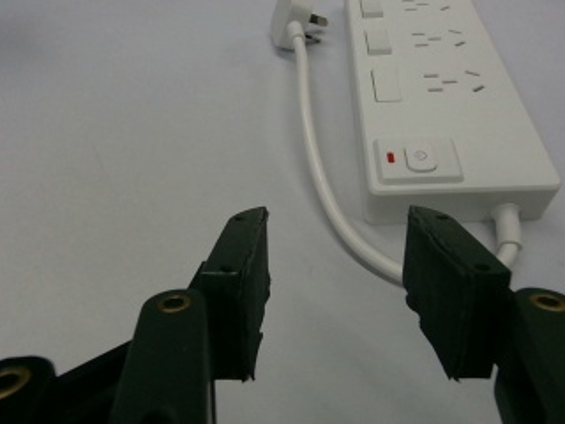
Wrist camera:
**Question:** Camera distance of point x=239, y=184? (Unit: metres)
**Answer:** 0.216 metres

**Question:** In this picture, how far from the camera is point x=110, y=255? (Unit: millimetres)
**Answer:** 198 millimetres

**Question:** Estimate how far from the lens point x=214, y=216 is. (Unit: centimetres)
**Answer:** 20.5 centimetres

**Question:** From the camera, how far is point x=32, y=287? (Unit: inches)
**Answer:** 7.5 inches

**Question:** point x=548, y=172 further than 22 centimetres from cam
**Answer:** no

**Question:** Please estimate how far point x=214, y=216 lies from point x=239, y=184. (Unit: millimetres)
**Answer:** 24 millimetres

